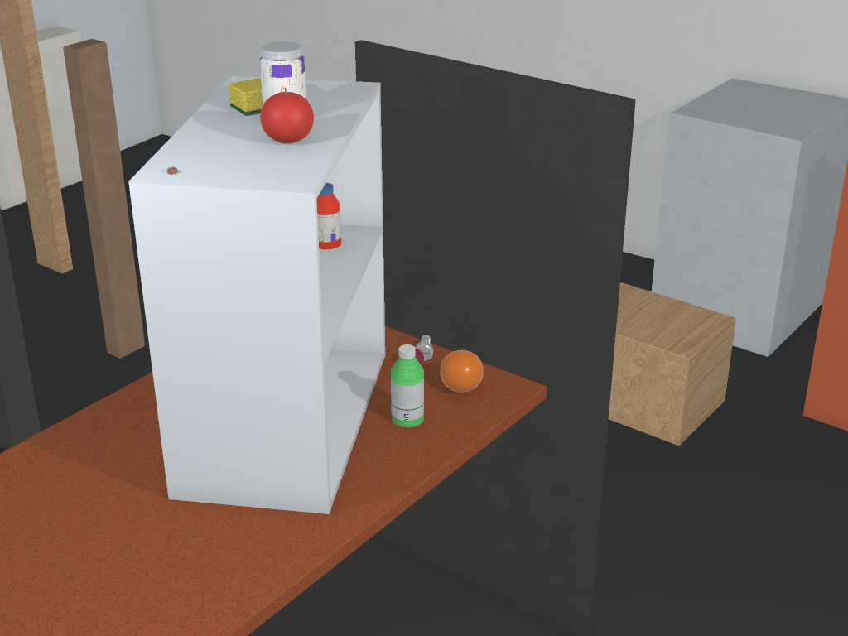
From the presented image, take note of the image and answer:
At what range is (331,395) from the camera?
7.545 ft

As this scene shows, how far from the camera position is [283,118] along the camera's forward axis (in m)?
1.86

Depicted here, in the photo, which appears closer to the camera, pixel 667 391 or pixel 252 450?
pixel 252 450

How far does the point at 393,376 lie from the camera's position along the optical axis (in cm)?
219.0

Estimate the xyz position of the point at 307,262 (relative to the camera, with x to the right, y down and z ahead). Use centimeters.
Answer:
(-17.1, -8.1, 178.4)

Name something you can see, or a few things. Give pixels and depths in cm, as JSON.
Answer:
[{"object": "bottle", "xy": [329, 219], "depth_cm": 219.0}]

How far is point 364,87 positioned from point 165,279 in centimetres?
56.1

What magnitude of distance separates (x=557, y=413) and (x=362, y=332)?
1.719 ft

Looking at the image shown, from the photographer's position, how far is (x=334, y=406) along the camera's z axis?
7.436 ft

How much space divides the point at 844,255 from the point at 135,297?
88.43 inches

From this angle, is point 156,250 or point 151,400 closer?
point 156,250

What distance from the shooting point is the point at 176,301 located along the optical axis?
6.067 feet

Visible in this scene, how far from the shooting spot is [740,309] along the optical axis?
4.07 metres

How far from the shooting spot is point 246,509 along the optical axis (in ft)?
6.60

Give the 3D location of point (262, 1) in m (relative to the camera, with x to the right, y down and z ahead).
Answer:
(-0.712, -1.392, 5.323)

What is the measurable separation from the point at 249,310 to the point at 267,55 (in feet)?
1.38

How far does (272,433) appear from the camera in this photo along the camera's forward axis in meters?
1.94

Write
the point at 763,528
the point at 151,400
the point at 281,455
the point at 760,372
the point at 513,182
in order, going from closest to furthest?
1. the point at 281,455
2. the point at 151,400
3. the point at 513,182
4. the point at 763,528
5. the point at 760,372
